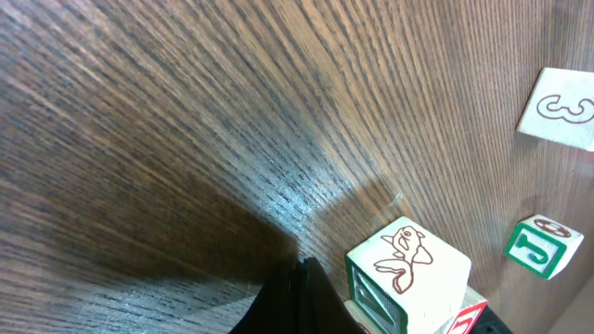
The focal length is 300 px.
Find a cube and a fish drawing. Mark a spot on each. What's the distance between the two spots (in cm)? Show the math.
Cube: pixel (543, 244), depth ≈ 20.0 cm
Fish drawing: pixel (411, 254), depth ≈ 10.3 cm
Difference across the image ≈ 12.8 cm
Depth difference = 20.0 − 10.3 = 9.7 cm
Distance = √(difference across the image² + depth difference²) = √(12.8² + 9.7²) = 16.1 cm
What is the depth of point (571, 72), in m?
0.127
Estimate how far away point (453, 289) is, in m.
0.098
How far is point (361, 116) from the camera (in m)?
0.087
